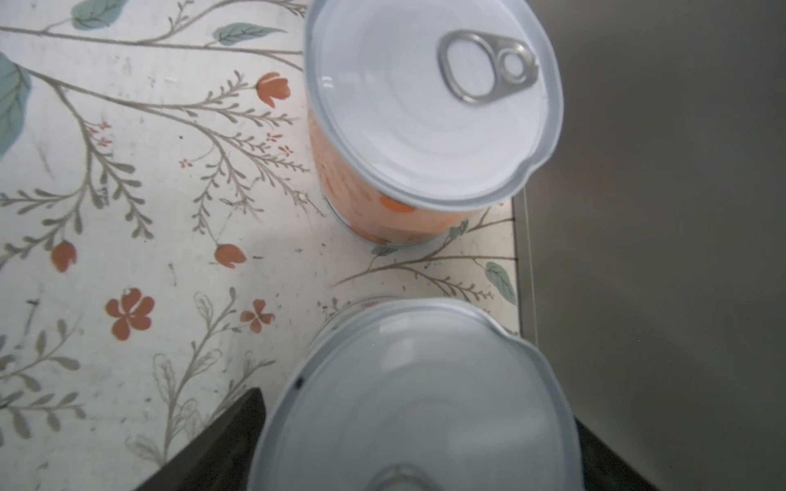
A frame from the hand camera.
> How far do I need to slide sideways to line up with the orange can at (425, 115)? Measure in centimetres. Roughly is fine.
right: 1 centimeter
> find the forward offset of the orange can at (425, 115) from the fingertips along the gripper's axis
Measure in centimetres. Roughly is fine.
2 centimeters
